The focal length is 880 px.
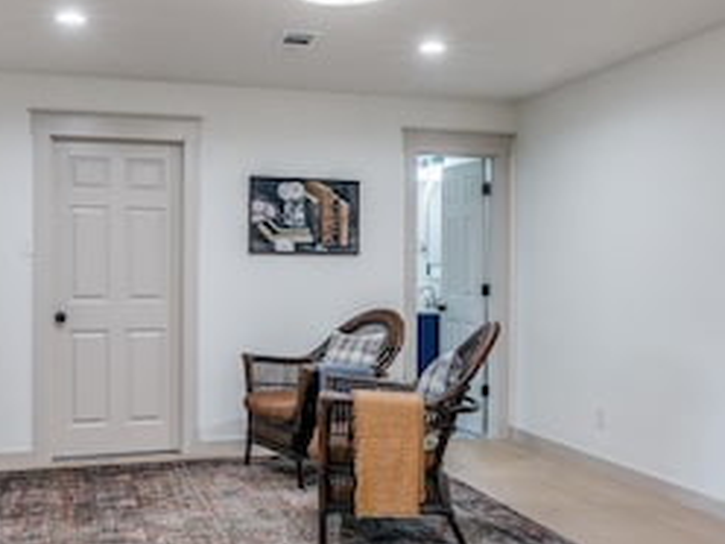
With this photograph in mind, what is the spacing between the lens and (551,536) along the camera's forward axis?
403cm

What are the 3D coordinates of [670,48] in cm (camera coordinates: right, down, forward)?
(164, -120, 469)

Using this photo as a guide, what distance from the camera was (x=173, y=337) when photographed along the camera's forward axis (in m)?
5.65

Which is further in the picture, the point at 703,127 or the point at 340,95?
the point at 340,95

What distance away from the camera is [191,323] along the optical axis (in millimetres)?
5623

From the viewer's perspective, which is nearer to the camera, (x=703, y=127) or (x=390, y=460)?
(x=390, y=460)

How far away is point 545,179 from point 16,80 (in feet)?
11.2

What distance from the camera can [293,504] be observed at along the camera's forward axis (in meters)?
4.53

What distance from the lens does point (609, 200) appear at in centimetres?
521

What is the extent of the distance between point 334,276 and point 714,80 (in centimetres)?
268

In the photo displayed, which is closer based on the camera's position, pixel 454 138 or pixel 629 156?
pixel 629 156

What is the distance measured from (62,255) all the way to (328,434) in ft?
8.16

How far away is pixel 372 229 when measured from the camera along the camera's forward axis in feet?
19.8

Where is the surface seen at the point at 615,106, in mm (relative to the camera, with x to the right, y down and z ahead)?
(1480, -973, 5166)

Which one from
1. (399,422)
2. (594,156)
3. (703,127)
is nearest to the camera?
(399,422)

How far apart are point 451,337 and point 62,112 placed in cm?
323

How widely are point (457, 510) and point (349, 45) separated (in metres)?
2.47

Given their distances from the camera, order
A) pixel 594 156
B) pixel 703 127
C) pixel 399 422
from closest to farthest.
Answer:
1. pixel 399 422
2. pixel 703 127
3. pixel 594 156

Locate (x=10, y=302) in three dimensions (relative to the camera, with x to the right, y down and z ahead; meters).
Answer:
(-2.12, 0.18, 5.30)

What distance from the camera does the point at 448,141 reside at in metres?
6.21

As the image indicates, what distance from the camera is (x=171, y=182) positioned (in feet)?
18.6

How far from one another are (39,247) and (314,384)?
6.27ft

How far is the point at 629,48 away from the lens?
15.6 feet
